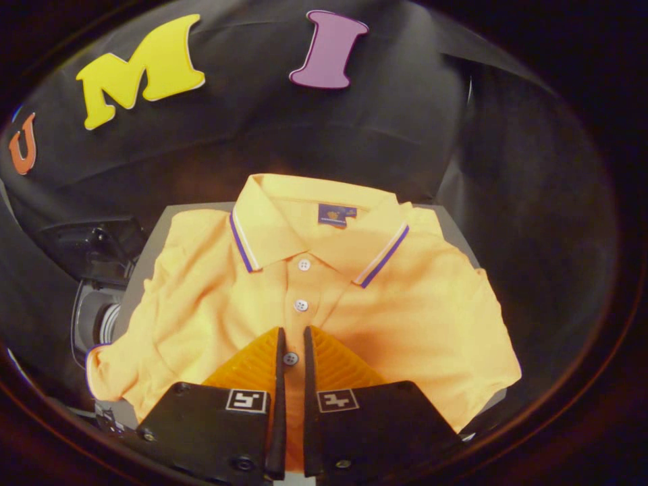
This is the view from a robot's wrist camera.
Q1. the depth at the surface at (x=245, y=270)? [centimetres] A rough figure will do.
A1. around 16 centimetres

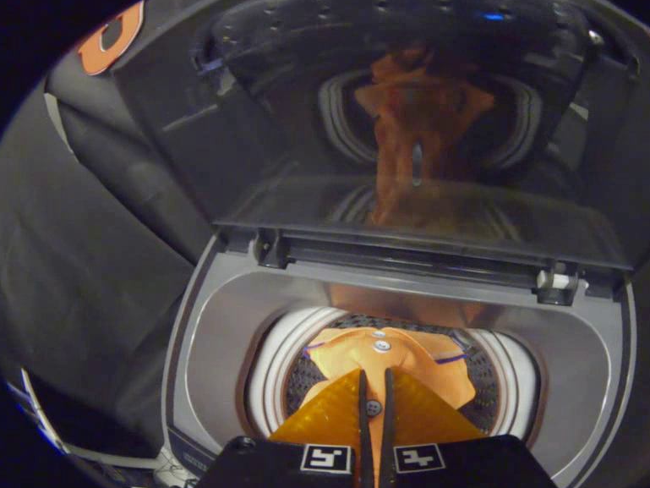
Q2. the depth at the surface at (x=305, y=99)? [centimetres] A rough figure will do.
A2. around 11 centimetres

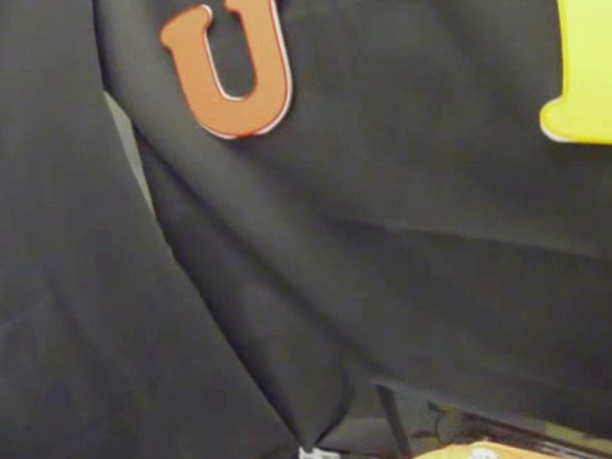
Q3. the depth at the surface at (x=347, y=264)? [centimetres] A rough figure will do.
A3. around 78 centimetres

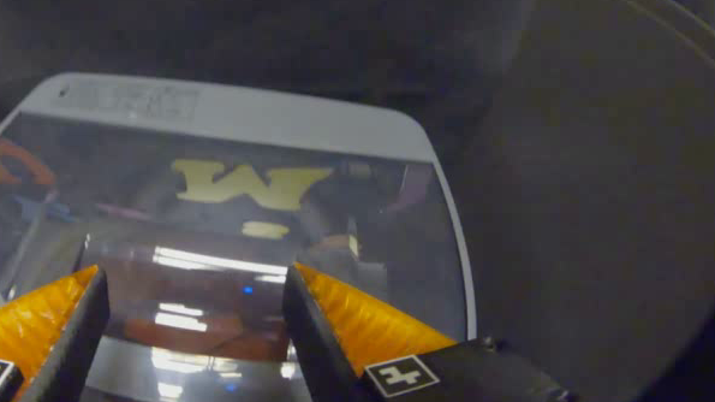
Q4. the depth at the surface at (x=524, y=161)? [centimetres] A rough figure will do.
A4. around 53 centimetres

